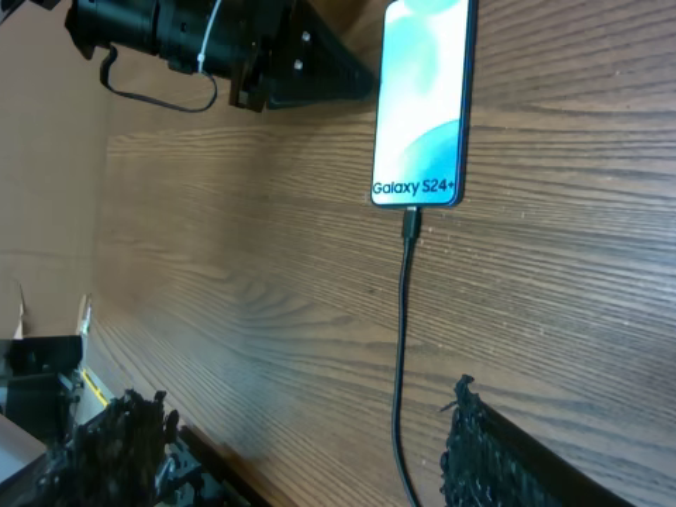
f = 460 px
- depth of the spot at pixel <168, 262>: 61.1 cm
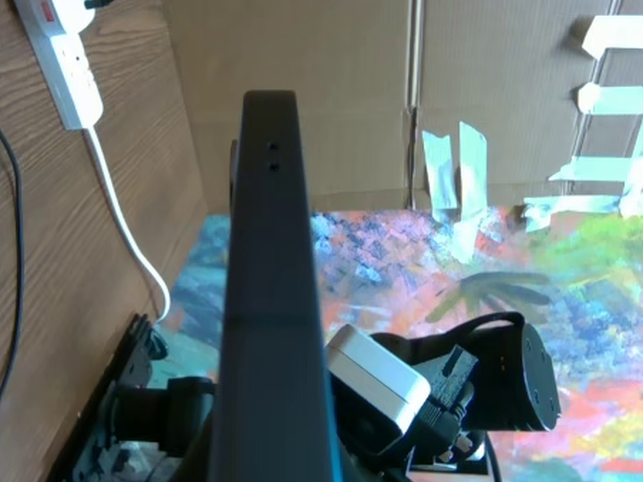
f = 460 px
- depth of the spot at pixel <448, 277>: 111.8 cm
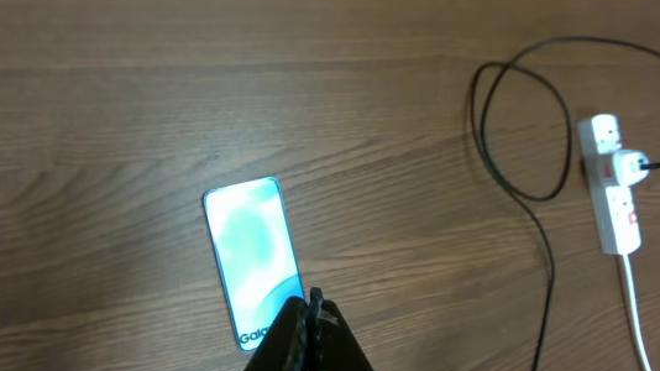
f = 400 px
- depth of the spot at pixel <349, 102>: 45.8 cm
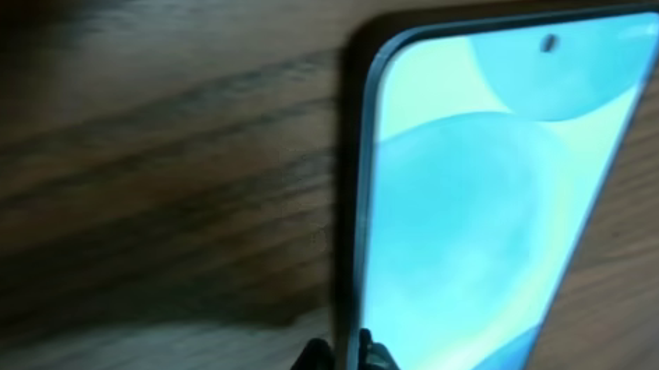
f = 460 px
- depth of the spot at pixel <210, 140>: 7.0 cm
